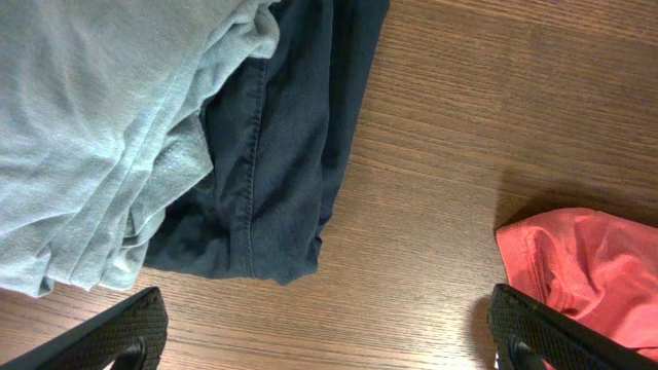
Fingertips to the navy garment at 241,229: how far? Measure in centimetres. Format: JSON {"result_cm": 10.0}
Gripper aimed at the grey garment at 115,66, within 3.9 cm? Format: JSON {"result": false}
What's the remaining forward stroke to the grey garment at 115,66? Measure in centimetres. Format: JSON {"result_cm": 5.5}
